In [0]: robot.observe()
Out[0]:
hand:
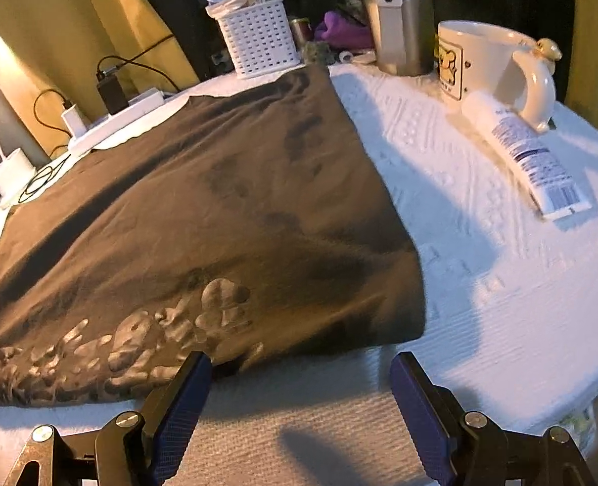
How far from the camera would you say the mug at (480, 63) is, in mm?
~193 millimetres.
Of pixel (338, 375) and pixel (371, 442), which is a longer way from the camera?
Pixel (338, 375).
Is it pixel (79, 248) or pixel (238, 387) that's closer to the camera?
Pixel (238, 387).
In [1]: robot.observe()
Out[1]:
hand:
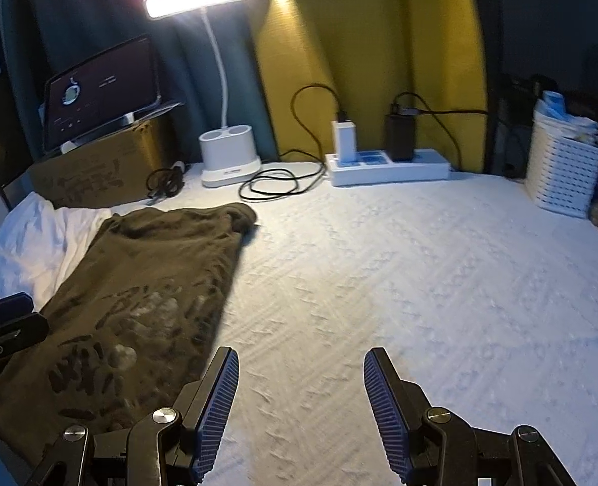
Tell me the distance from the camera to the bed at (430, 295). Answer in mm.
~260 millimetres.
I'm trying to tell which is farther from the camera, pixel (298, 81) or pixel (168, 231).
Pixel (298, 81).
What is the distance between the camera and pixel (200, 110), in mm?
~509 millimetres.
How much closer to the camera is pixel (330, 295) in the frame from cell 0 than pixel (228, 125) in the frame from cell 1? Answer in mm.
383 millimetres.
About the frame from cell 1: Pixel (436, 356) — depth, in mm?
~210 millimetres.
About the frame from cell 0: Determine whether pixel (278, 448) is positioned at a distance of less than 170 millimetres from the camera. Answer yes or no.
Yes.
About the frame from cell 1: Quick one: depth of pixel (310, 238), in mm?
~352 millimetres.
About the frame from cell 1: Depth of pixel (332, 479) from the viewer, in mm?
~148 millimetres.
